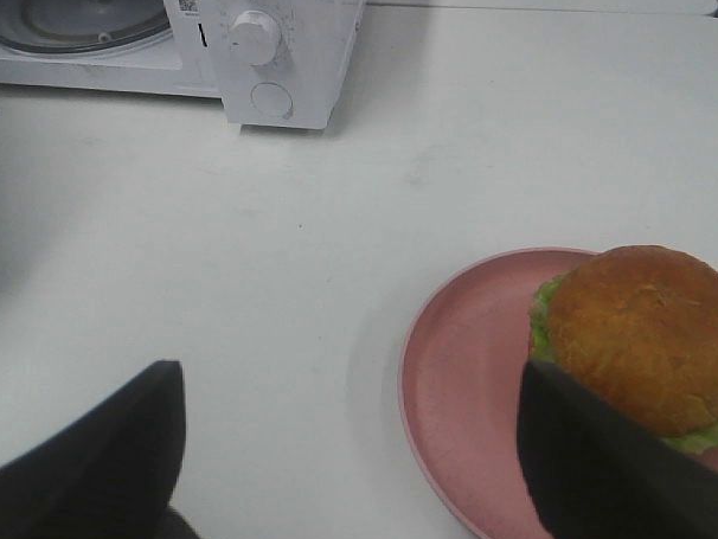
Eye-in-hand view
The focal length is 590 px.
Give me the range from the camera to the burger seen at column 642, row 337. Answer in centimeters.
That's 26.8 centimeters.
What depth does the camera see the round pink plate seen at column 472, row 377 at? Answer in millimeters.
The round pink plate seen at column 472, row 377 sits about 378 millimeters away.
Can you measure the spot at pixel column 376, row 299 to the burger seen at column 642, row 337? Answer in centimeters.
About 19.5 centimeters, straight-line.
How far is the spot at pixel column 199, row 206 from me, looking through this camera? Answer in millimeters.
Roughly 492 millimeters.
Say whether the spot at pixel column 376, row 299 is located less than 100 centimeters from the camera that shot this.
yes
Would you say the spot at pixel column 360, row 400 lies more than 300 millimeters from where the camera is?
yes
